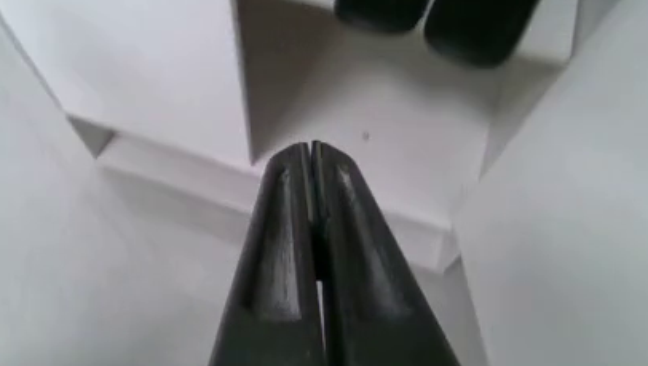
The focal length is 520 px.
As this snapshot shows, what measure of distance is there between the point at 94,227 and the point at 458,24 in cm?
58.4

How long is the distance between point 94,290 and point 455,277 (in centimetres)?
51.3

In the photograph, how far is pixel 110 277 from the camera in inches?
28.68

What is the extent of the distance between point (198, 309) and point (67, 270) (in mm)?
209

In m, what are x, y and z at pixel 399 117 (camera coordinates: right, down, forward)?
(0.099, -0.088, 0.712)

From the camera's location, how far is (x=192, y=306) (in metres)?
0.71

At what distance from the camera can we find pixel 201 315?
28.05 inches

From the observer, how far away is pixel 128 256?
2.431 ft

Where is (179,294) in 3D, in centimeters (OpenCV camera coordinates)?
(-20.6, 15.9, 71.9)

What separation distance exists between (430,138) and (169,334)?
0.44 metres

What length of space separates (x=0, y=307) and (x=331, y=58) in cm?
60.2

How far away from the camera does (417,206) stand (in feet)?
2.21

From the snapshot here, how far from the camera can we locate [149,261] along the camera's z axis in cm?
73.9

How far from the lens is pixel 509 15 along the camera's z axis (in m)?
0.45

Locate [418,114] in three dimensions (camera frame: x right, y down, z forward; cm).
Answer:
(12.4, -9.2, 71.4)

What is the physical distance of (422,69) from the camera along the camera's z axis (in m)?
0.74

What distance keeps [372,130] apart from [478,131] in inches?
5.30

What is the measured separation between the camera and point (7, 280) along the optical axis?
0.72 metres
